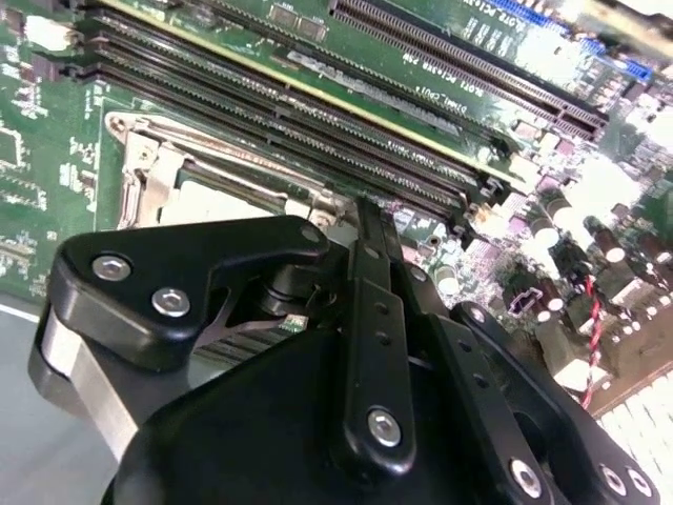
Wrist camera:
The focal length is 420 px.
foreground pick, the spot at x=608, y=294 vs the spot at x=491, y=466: spot at x=491, y=466
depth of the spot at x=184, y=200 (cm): 15.8
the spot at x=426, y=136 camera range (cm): 13.4
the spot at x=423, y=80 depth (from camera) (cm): 13.1
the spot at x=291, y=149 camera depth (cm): 14.7
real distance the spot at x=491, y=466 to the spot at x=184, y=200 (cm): 13.5
